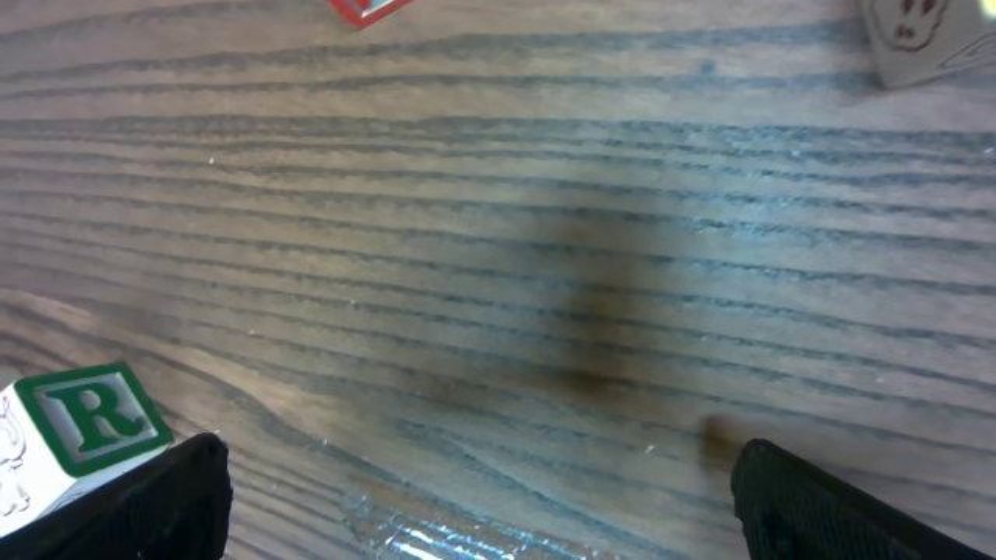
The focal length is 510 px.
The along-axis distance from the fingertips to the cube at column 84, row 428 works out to 27 mm.
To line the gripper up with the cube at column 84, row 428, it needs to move 104 mm left.
